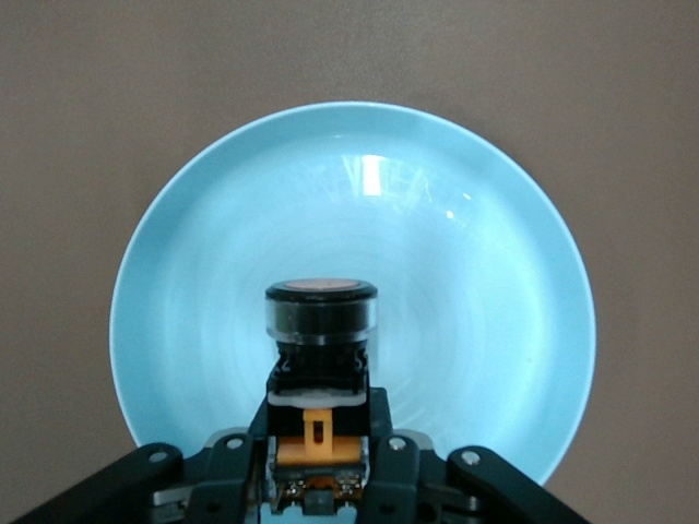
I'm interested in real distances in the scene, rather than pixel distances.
how far between the point at x=345, y=501 and the point at x=50, y=95
0.189 m
how far between the point at x=513, y=223 and the point at x=404, y=198
0.044 m
how far between the point at x=259, y=170 and the point at x=531, y=263
0.114 m
I'd like the distance from the camera to the point at x=531, y=263.
0.169 m
I'm trying to tell which is farther from the camera, the point at x=404, y=198 or the point at x=345, y=501.
the point at x=404, y=198
